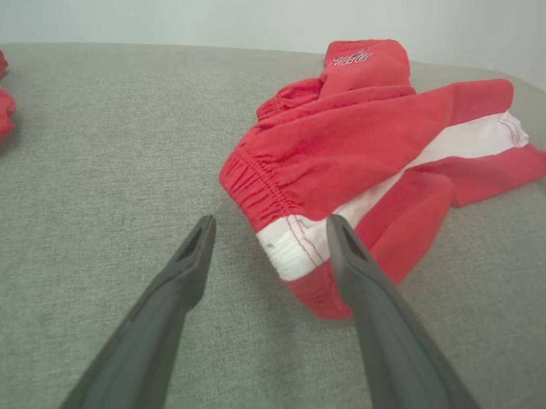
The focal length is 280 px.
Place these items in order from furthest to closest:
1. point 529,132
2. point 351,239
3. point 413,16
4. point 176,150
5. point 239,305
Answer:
point 413,16, point 529,132, point 176,150, point 239,305, point 351,239

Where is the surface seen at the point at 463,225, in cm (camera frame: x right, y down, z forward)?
(13.6, 1.5, 19.5)

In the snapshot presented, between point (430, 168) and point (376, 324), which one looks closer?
point (376, 324)

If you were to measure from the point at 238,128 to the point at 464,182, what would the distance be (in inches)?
7.14

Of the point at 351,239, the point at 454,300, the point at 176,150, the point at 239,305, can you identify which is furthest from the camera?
the point at 176,150

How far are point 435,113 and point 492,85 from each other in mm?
106

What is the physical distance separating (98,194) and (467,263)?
23.4 cm

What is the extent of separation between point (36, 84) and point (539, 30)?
1.081 m

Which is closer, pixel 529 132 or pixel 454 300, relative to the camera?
pixel 454 300

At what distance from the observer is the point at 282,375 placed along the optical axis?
0.117 meters

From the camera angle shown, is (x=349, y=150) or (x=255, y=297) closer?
(x=255, y=297)

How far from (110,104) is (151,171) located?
0.300 feet

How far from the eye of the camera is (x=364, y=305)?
2.91 inches

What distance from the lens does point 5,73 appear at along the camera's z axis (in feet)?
0.811

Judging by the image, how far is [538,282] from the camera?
0.176 m

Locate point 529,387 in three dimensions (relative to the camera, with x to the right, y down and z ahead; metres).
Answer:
(0.133, 0.095, 0.132)

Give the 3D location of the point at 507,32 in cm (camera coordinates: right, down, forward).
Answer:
(59.4, -43.7, 68.8)

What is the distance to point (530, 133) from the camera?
324 mm

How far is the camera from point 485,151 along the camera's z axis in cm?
24.0

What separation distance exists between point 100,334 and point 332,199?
12.2cm

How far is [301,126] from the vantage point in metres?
0.144

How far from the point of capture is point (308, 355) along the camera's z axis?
12.4 cm

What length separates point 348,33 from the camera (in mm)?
598
